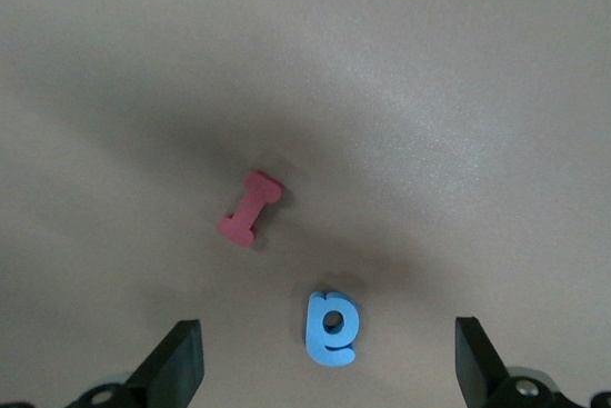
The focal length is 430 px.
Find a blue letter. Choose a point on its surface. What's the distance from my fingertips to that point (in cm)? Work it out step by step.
Where the fingertips would meet: pixel (329, 325), depth ≈ 16.4 cm
Blue letter: pixel (329, 345), depth ≈ 19.3 cm
Ahead = object depth - fingertip depth = 19.3 - 16.4 = 2.9 cm
Right of the fingertips ≈ -0.2 cm
Down from the fingertips ≈ 2.0 cm
Distance = √(ahead² + right² + down²) = √(2.9² + (-0.2)² + 2.0²) = 3.5 cm
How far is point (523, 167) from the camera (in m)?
0.20
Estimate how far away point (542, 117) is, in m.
0.20
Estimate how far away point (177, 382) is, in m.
0.13
